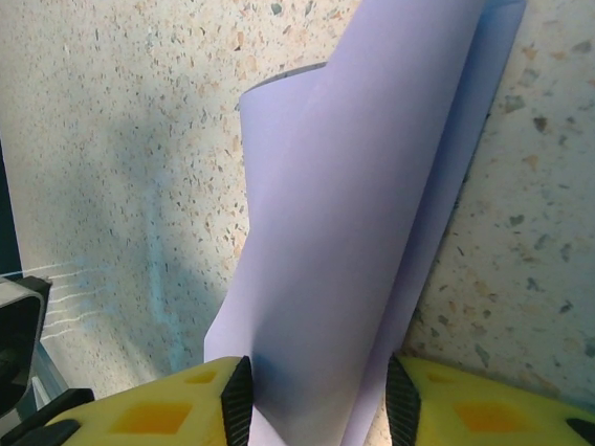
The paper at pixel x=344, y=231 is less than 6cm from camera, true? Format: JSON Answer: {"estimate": false}
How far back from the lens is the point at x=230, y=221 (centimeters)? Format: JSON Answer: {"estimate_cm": 14.1}
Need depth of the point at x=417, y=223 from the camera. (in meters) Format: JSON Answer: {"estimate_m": 0.080}
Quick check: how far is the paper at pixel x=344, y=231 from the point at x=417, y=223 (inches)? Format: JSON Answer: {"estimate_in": 0.6}
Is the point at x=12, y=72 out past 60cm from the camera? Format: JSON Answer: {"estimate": false}
